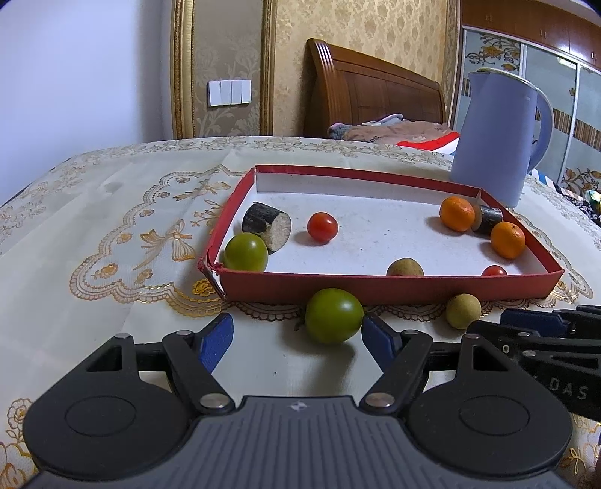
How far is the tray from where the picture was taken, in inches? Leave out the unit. 11.9
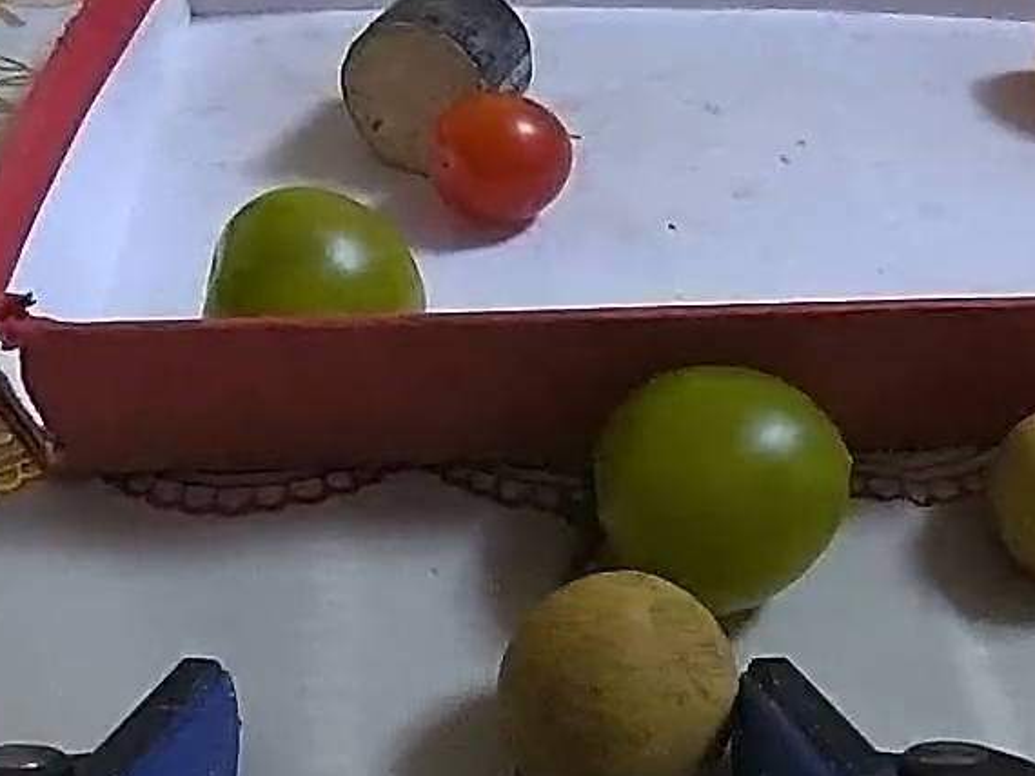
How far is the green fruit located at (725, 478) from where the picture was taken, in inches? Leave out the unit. 6.7
